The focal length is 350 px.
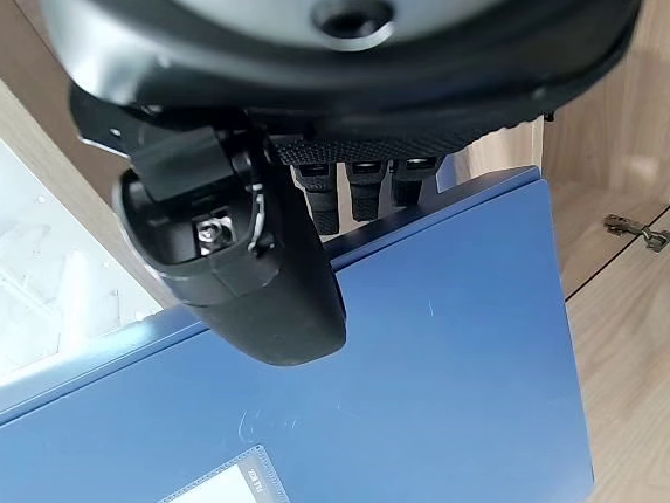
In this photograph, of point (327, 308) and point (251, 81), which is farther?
point (327, 308)

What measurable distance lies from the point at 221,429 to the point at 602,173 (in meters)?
0.811

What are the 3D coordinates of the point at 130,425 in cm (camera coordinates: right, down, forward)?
(-6.5, 5.5, 11.0)

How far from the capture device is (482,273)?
0.511 ft

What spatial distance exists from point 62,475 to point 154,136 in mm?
115

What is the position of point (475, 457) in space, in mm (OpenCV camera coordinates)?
(69, 102, 178)

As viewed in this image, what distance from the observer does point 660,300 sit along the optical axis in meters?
0.513

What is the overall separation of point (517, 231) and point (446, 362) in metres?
0.065

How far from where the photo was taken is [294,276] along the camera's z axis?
68 millimetres

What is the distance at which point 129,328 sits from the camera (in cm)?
12.1

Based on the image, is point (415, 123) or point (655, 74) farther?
point (655, 74)

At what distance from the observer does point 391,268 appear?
13.8 cm

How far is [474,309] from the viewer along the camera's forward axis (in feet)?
0.519

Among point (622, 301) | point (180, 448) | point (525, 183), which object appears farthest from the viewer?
point (622, 301)

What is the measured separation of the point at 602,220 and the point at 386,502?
0.659 metres

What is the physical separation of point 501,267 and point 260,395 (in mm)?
114

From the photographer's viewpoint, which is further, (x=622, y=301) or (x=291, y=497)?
(x=622, y=301)

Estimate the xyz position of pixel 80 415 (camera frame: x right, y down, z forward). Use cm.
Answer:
(-7.8, 5.1, 10.6)

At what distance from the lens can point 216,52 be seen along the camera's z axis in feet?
0.168

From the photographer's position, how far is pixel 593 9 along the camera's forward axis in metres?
0.052

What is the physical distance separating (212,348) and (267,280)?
66mm

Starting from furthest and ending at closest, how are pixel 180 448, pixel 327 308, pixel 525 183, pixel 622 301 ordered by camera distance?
pixel 622 301 → pixel 525 183 → pixel 180 448 → pixel 327 308

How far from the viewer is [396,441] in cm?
15.4
